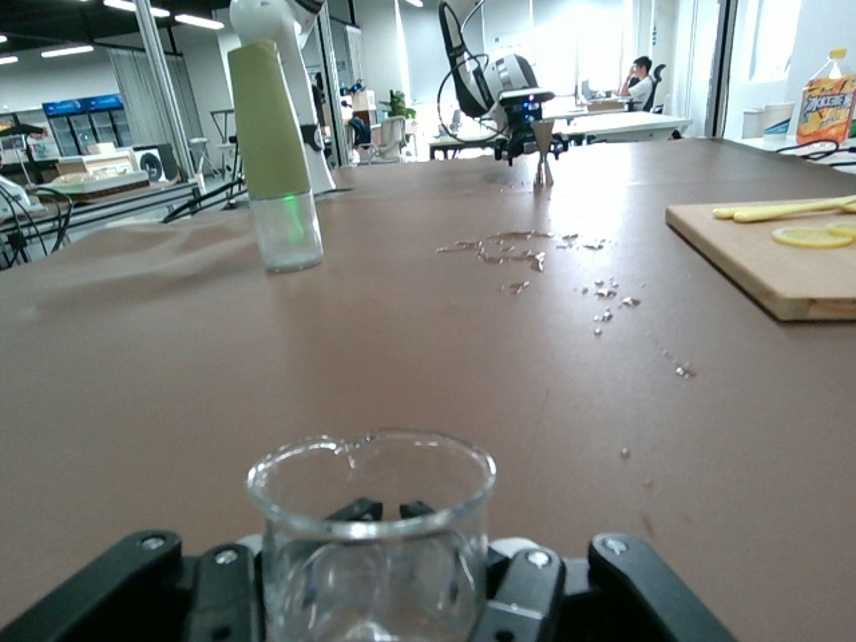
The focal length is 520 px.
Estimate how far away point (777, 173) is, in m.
0.869
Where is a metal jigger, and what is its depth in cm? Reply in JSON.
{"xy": [542, 127], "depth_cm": 93.6}
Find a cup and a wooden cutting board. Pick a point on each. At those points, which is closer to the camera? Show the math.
Cup: at (376, 542), depth: about 10.6 cm
Wooden cutting board: at (804, 284), depth: about 35.8 cm
Depths: 10.6 < 35.8
Answer: cup
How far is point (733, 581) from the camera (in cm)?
17.1
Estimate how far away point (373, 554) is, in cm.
10.8
